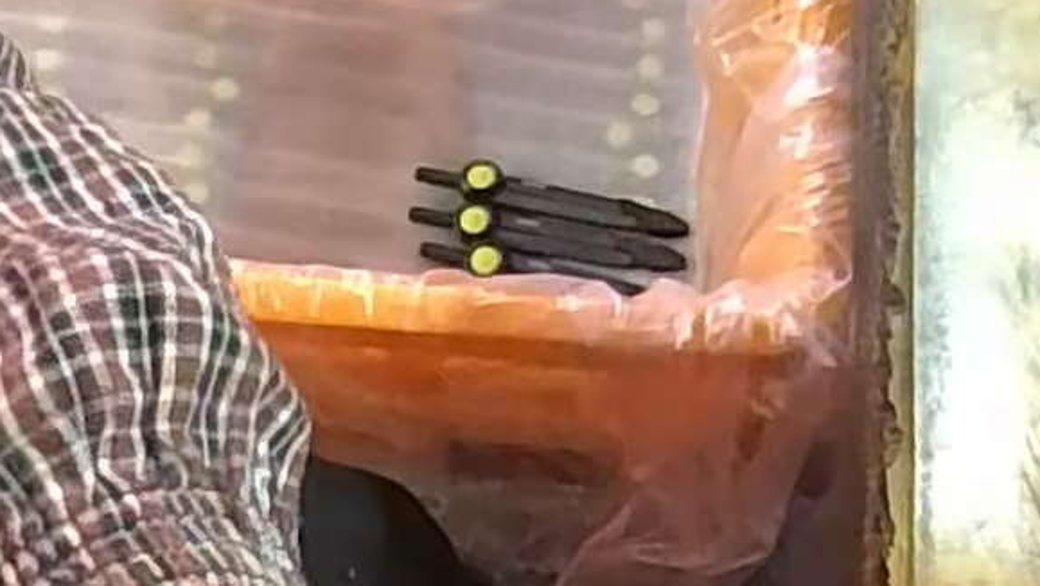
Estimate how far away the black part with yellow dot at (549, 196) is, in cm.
60.7
